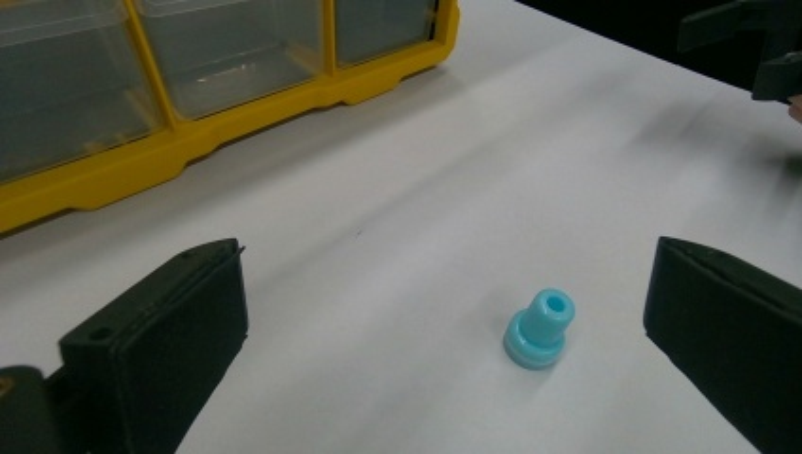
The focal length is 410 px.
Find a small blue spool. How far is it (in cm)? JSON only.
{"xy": [538, 324], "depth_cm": 17.3}
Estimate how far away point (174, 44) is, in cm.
22.0
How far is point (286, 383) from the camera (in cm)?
17.3
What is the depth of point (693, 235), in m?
0.262
